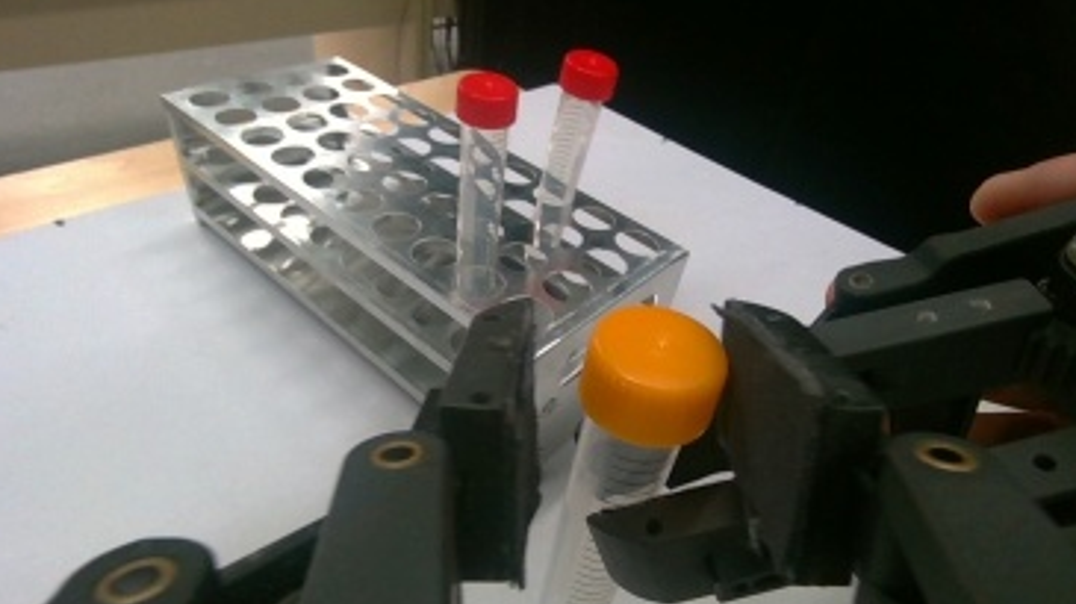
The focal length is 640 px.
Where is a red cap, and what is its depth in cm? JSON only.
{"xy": [487, 104], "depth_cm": 20.9}
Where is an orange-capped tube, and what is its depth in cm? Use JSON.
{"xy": [655, 360], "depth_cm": 9.4}
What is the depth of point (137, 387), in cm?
26.8
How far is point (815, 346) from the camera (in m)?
0.085
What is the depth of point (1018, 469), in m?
0.096
